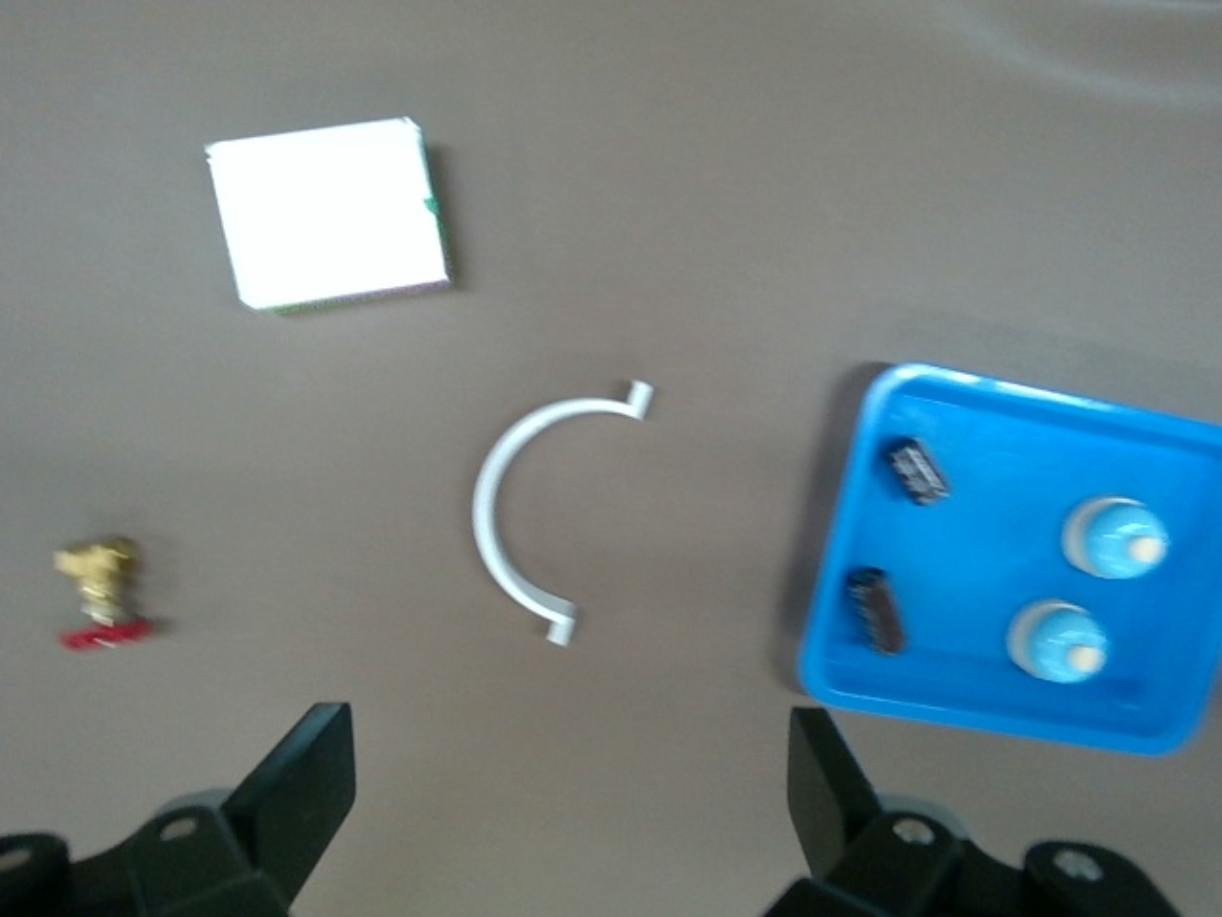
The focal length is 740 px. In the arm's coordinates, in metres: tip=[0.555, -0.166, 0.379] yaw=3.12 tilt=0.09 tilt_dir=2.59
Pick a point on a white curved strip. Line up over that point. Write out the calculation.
White curved strip: at (548, 606)
Where the gripper would land: (562, 482)
Error right in the image ≈ -0.013 m
Error up in the image ≈ -0.089 m
Image right, in the arm's axes = (cos(yaw), sin(yaw)) = (cos(3.12), sin(3.12)) = (-1.000, 0.022)
Image up, in the arm's axes = (-sin(yaw), cos(yaw)) = (-0.022, -1.000)
Move = error right × image right + error up × image up = -0.013 × (-1.000, 0.022) + (-0.089) × (-0.022, -1.000) = (0.015, 0.089) m
Goal = tip + move = (0.555, -0.166) + (0.015, 0.089) = (0.570, -0.077) m
Length of the move = √(0.015² + 0.089²) = 0.090 m
Lined up before moving (within 0.02 m)? 0.090 ≥ 0.02, so no
